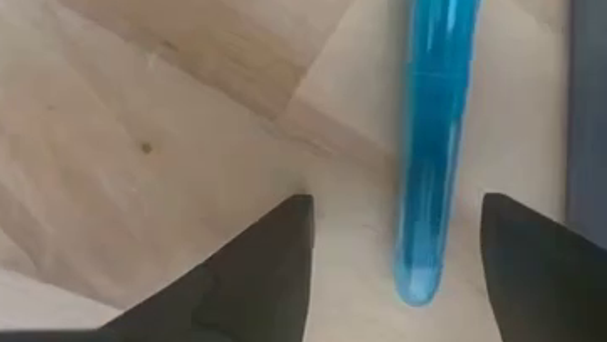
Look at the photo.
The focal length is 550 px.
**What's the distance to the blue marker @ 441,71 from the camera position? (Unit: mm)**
97 millimetres

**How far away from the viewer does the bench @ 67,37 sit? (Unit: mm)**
88 millimetres

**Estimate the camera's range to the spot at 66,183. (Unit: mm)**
97 millimetres

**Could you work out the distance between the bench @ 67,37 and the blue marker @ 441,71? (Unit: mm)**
64 millimetres

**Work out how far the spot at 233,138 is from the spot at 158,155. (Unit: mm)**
13 millimetres

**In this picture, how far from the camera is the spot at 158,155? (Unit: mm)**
99 millimetres

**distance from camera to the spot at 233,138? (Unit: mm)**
100 millimetres

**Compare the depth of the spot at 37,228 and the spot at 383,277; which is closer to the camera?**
the spot at 37,228

